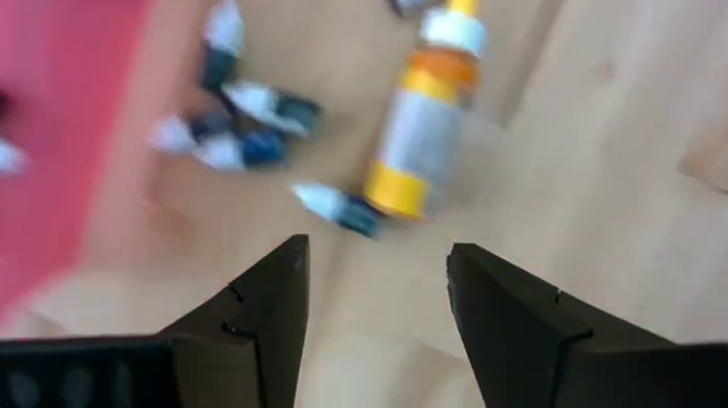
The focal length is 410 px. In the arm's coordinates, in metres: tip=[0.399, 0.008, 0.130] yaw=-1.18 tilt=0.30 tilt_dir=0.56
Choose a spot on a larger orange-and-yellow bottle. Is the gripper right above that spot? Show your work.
Larger orange-and-yellow bottle: pixel (425, 142)
Where the gripper would land: (377, 212)
Gap right in the picture ≈ 0.021 m
Gap up in the picture ≈ 0.033 m
Picture right, in the arm's axes = (cos(yaw), sin(yaw)) = (cos(-1.18), sin(-1.18)) = (0.381, -0.925)
Picture up, in the arm's axes = (-sin(yaw), cos(yaw)) = (0.925, 0.381)
Move = gap right × picture right + gap up × picture up = 0.021 × (0.381, -0.925) + 0.033 × (0.925, 0.381) = (0.039, -0.007) m
Goal = tip + move = (0.399, 0.008) + (0.039, -0.007) = (0.438, 0.001) m
Length of the move = √(0.039² + (-0.007)²) = 0.040 m
Lined up (within 0.02 m)? 0.040 ≥ 0.02, so no
